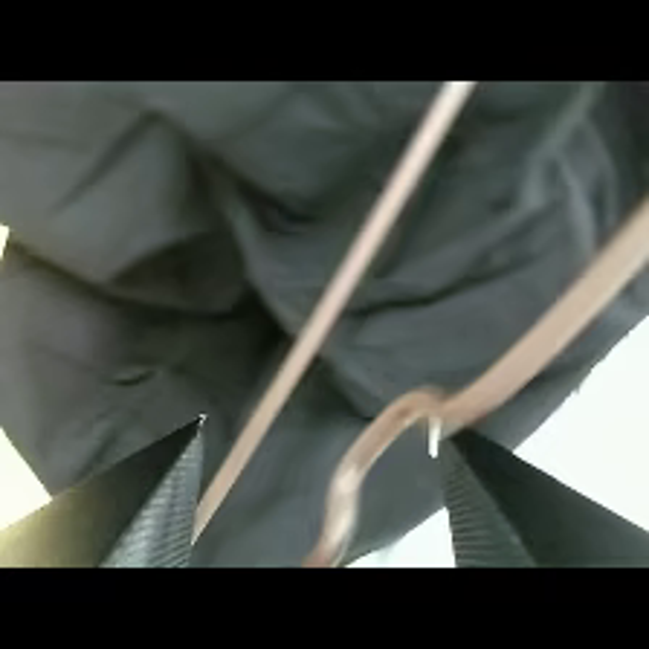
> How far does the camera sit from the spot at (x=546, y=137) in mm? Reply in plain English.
Looks like 219mm.
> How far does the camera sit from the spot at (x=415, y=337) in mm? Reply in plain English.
Looks like 234mm.
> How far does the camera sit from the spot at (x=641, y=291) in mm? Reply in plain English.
Looks like 263mm.
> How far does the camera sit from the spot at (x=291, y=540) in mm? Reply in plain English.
Looks like 304mm.
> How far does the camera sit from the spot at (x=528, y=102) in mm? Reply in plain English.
Looks like 216mm.
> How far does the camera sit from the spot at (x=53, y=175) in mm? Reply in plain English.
Looks like 289mm.
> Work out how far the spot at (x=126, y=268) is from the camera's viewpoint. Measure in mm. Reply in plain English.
It's 295mm away.
